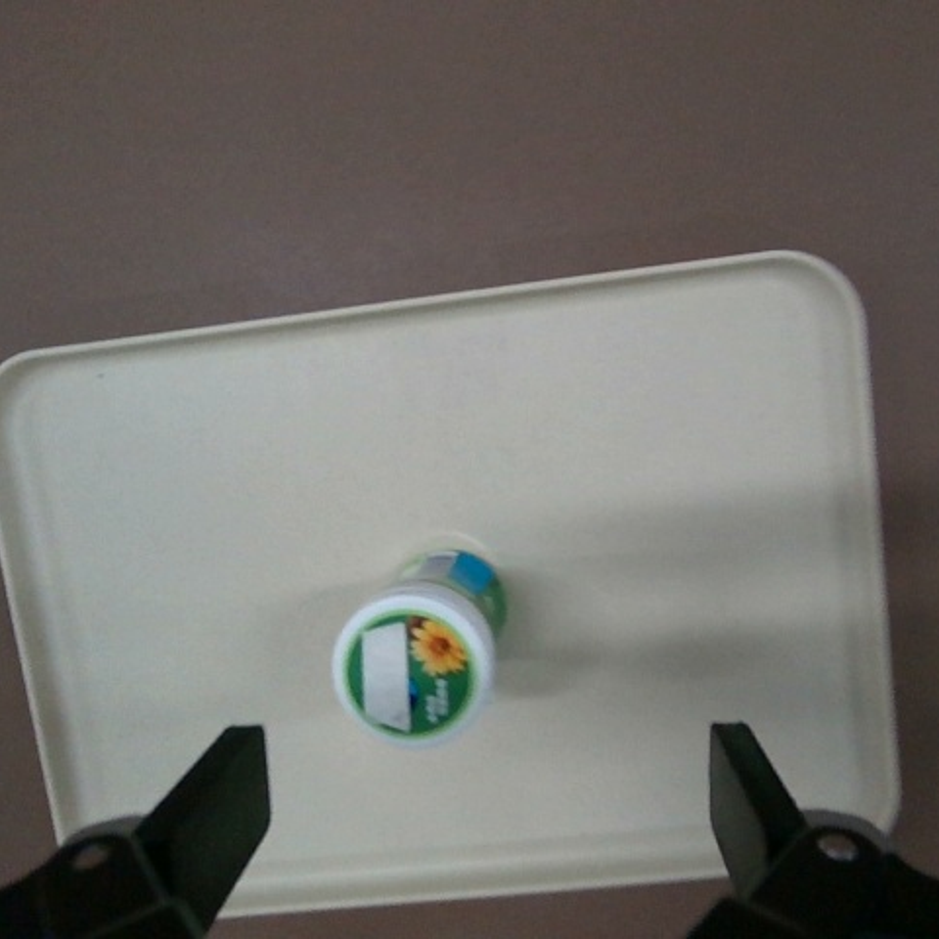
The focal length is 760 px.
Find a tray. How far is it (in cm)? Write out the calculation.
Position in the image: (687, 450)
Opposite edges: (22, 660), (882, 546)
Span in pixels = sqrt((882 - 22)**2 + (660 - 546)**2) = 868 px
Actual span ~ 38.5 cm
Distance = focal length * actual span / span in pixels = 760 * 38.5 / 868 = 33.7 cm
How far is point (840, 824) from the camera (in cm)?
9.9
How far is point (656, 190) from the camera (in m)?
0.314
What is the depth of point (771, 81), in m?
0.307
